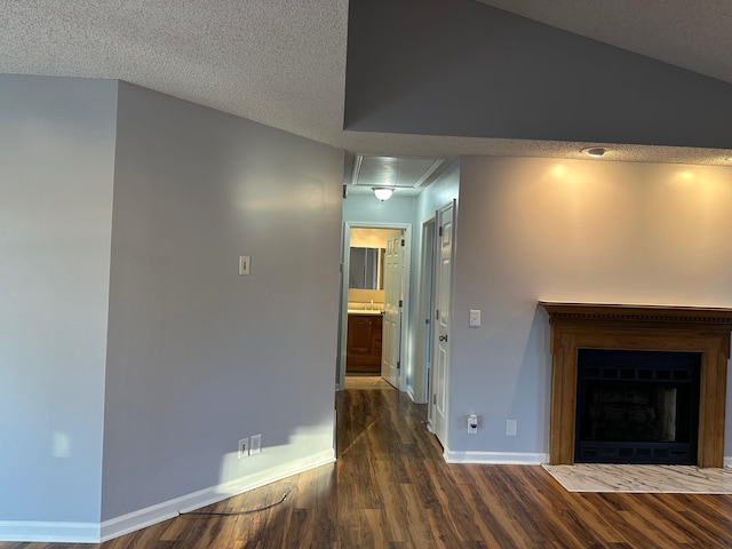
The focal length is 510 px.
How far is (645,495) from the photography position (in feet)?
10.7

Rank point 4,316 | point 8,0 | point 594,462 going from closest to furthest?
point 8,0, point 4,316, point 594,462

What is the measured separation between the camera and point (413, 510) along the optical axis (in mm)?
2957

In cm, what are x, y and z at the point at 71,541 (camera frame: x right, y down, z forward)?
(-145, 132, 251)

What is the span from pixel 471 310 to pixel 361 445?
1404mm

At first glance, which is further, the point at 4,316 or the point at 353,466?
the point at 353,466

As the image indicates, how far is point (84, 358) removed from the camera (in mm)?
2539

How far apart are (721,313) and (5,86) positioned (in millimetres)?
4659

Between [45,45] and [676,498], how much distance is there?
168 inches

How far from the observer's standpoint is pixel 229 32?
206cm

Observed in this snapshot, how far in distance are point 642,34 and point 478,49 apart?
3.28ft

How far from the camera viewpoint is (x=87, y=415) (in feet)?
8.33

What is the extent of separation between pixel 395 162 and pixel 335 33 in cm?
219

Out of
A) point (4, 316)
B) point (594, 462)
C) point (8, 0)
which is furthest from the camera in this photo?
point (594, 462)

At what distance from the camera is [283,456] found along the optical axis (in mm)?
3436

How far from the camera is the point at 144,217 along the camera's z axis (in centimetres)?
267

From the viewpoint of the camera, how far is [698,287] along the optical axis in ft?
12.6

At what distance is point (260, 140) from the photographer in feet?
10.5

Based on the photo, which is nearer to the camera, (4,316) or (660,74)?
(4,316)

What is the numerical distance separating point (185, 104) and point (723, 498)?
409 centimetres

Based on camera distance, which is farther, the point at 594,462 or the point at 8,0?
the point at 594,462

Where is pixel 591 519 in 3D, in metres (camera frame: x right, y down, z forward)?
(1.30, 1.41, 2.91)

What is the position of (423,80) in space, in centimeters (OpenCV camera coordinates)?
(38, -126, 331)
